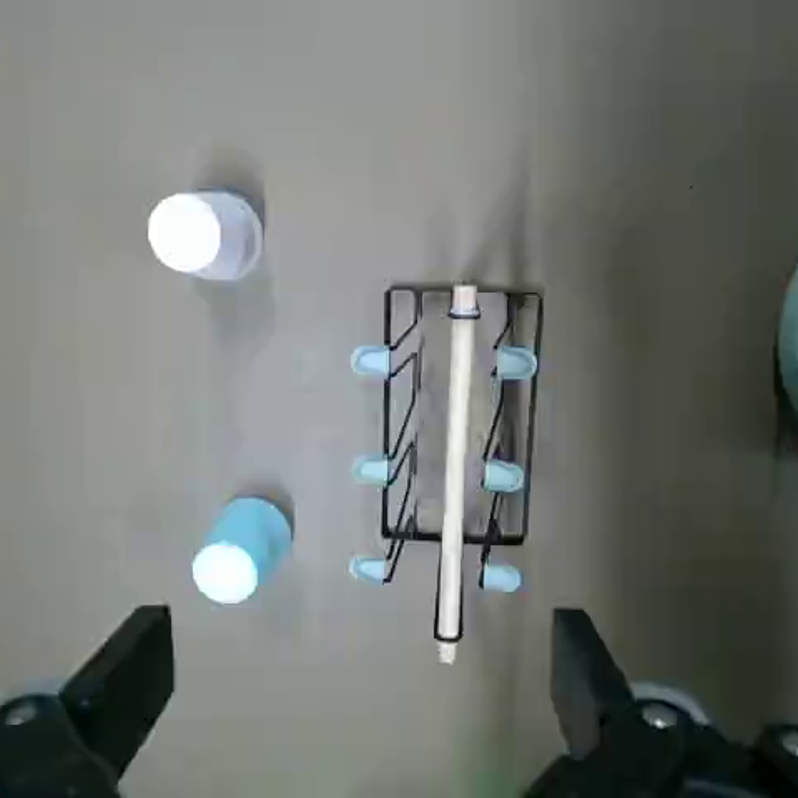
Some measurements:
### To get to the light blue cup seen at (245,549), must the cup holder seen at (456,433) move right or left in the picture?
left

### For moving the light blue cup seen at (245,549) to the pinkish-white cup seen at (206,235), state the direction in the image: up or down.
up

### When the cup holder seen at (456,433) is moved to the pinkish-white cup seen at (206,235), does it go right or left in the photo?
left

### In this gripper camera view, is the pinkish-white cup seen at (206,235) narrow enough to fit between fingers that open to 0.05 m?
nope

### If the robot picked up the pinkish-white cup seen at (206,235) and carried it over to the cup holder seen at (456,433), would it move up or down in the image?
down

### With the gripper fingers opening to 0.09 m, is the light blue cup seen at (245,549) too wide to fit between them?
nope

